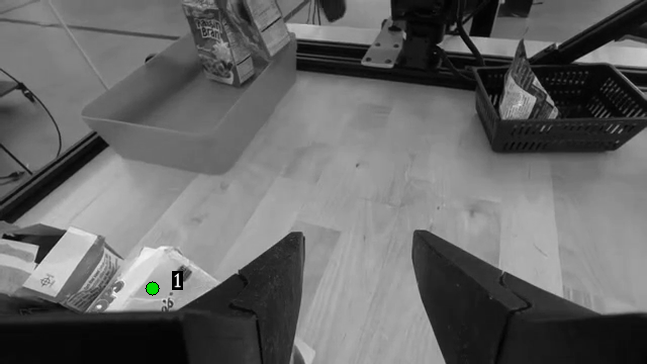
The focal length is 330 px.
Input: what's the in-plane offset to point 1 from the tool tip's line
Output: 0.098m left / 0.049m down
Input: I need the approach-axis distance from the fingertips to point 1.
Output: approx. 0.039m
